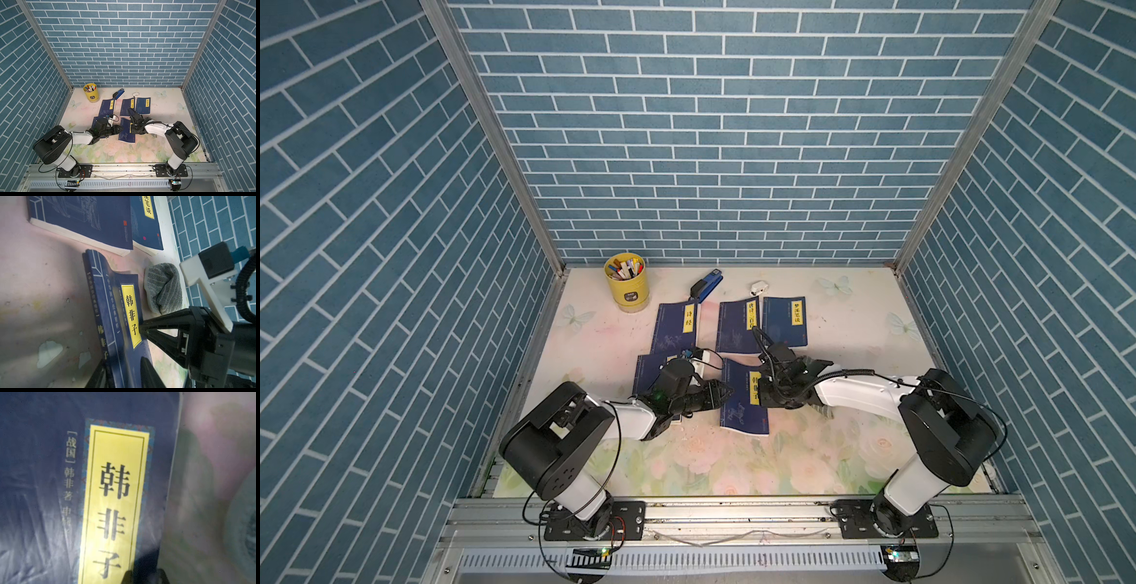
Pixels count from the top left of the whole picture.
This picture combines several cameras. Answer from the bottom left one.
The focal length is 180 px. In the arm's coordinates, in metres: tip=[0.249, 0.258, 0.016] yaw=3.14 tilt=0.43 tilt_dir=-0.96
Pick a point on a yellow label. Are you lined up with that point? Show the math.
Yellow label: pixel (115, 513)
Going straight down, the gripper lands at: (138, 573)
Gap right in the image ≈ -0.011 m
Gap up in the image ≈ 0.031 m
Image right, in the arm's axes = (cos(yaw), sin(yaw)) = (cos(3.14), sin(3.14)) = (-1.000, 0.002)
Image up, in the arm's axes = (-sin(yaw), cos(yaw)) = (-0.002, -1.000)
Move = gap right × image right + gap up × image up = -0.011 × (-1.000, 0.002) + 0.031 × (-0.002, -1.000) = (0.011, -0.031) m
Goal = tip + move = (0.249, 0.258) + (0.011, -0.031) = (0.260, 0.227) m
Length of the move = √(0.011² + (-0.031)²) = 0.033 m
Lined up (within 0.02 m)? 0.033 ≥ 0.02, so no
